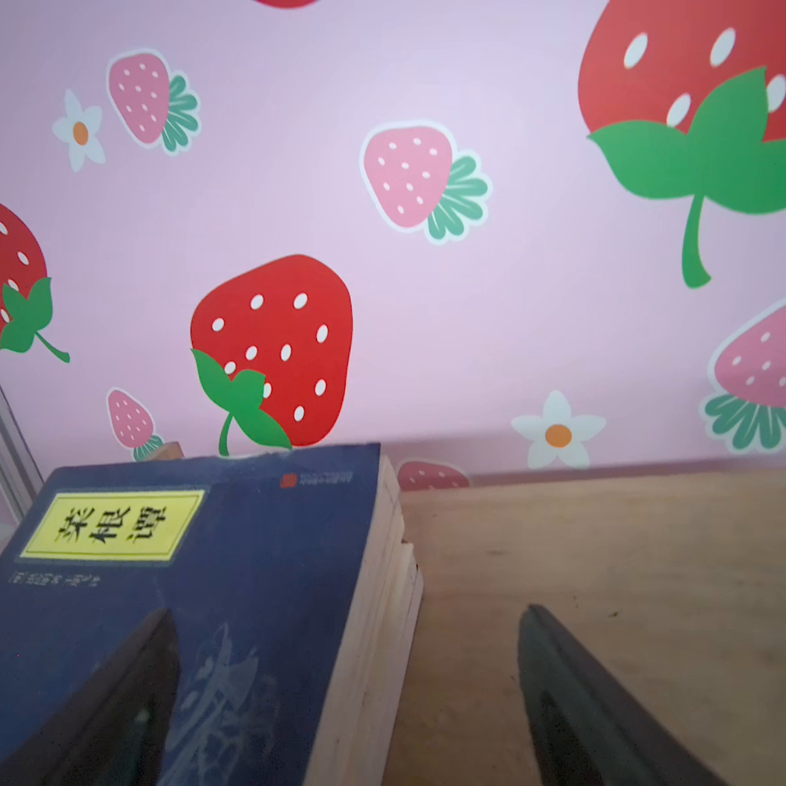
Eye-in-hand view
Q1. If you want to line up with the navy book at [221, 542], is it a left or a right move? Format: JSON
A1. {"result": "left"}

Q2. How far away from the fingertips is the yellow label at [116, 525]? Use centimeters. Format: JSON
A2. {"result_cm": 14.1}

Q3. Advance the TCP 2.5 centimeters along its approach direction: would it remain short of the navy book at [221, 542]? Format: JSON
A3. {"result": true}

